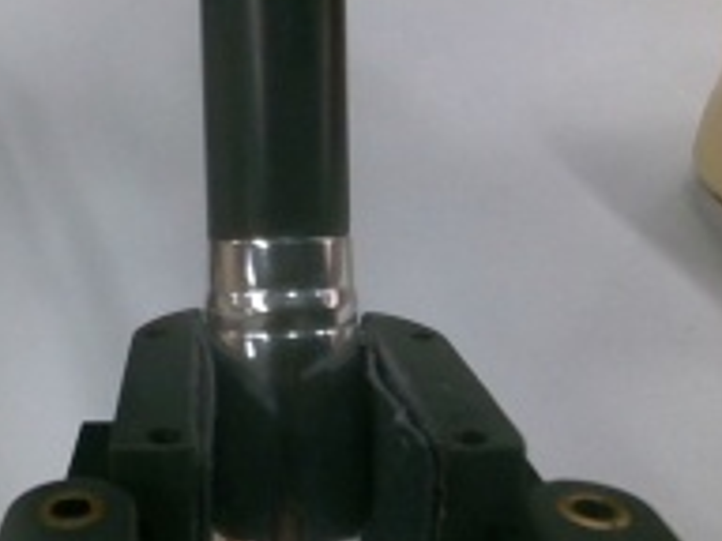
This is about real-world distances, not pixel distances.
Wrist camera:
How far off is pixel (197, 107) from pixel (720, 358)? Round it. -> 20 centimetres
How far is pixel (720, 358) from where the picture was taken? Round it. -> 24 centimetres
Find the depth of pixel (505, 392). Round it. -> 23 centimetres
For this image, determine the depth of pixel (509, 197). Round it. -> 28 centimetres
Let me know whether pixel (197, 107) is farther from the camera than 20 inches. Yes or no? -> no
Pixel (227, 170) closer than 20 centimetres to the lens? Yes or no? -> yes
